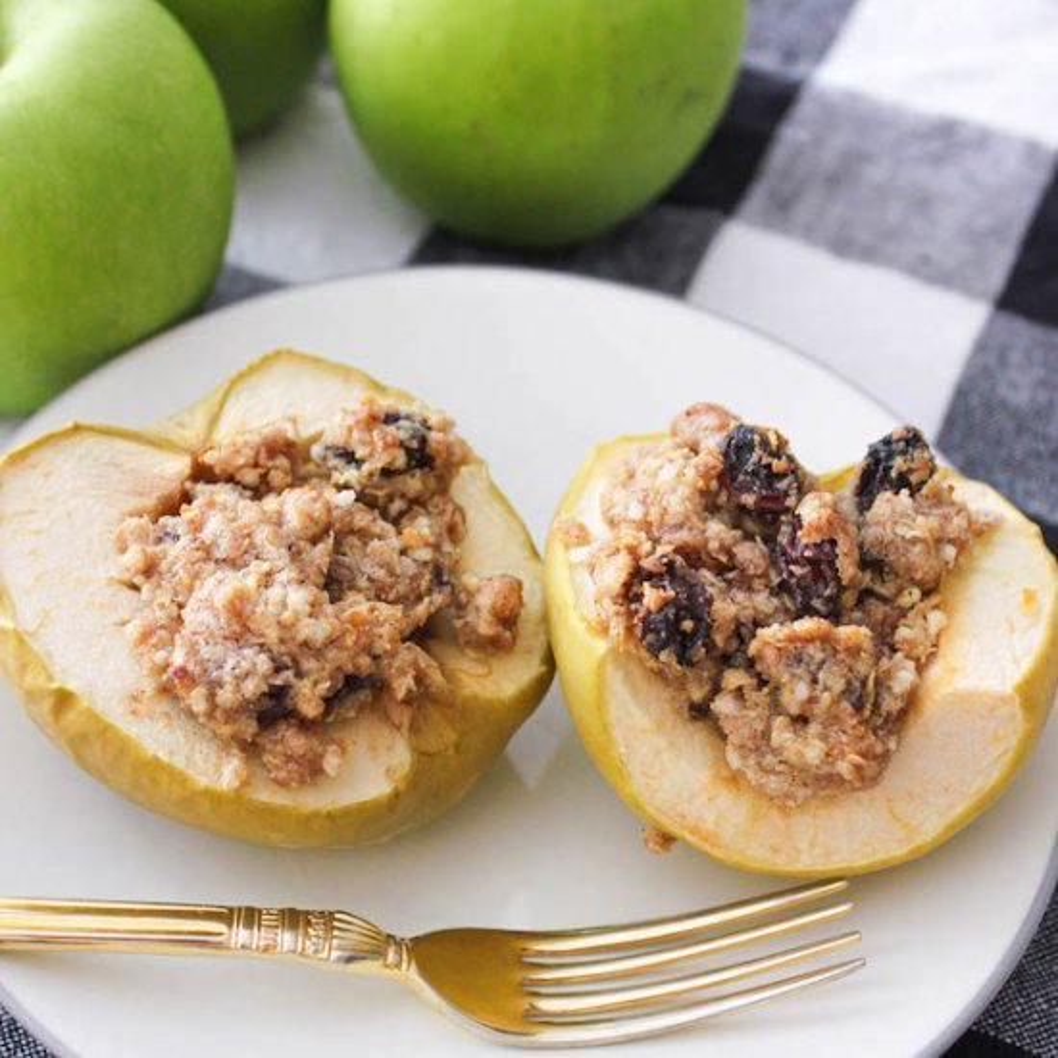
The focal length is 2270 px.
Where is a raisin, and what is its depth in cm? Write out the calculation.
Location: (678, 616)
Edges: (674, 560), (680, 664)
Apparent size = sqrt((680 - 674)**2 + (664 - 560)**2) = 104 px
Physical size ~ 1.5 cm
Distance = focal length * physical size / apparent size = 2270 * 1.5 / 104 = 32.7 cm
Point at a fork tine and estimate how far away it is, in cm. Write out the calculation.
Location: (680, 1016)
Edges: (506, 1039), (864, 962)
Apparent size = sqrt((864 - 506)**2 + (1039 - 962)**2) = 366 px
Physical size ~ 5.1 cm
Distance = focal length * physical size / apparent size = 2270 * 5.1 / 366 = 31.6 cm
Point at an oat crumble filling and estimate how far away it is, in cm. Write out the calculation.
Location: (310, 581)
Edges: (176, 697), (468, 451)
Apparent size = sqrt((468 - 176)**2 + (697 - 451)**2) = 382 px
Physical size ~ 5.6 cm
Distance = focal length * physical size / apparent size = 2270 * 5.6 / 382 = 33.3 cm
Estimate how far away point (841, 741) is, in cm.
32.2
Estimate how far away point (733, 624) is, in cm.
32.8
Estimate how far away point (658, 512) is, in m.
0.333
